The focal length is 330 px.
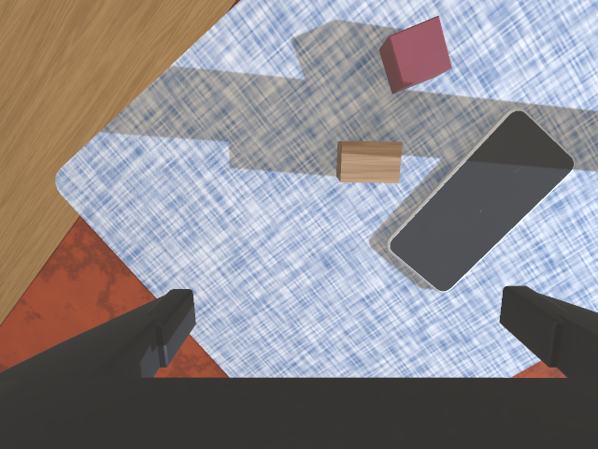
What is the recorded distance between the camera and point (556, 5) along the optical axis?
0.787 feet

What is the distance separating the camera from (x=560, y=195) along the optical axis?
0.888 ft

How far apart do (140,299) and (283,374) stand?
152 mm

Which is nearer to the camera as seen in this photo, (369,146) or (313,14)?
(369,146)

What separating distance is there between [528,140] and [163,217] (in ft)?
0.98

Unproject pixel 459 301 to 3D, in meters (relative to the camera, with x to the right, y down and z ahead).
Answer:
(0.142, 0.068, 0.296)

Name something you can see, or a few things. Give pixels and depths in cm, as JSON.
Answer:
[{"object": "block", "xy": [368, 162], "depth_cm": 22.9}, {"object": "phone", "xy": [480, 200], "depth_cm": 26.6}, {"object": "cube", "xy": [415, 55], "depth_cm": 22.0}]

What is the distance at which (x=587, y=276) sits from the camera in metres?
0.29

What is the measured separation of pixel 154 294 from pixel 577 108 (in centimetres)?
38.1

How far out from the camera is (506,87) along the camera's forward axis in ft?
0.83

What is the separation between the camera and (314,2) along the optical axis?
0.805 ft

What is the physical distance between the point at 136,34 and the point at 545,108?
3.887 feet

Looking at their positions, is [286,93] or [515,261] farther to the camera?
[515,261]

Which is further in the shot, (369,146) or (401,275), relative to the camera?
(401,275)

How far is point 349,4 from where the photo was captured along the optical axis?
0.24 meters

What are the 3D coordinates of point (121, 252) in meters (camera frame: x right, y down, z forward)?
(-0.158, 0.025, 0.297)

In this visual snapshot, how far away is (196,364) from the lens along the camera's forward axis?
323 millimetres

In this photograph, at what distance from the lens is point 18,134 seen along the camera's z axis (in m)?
1.15
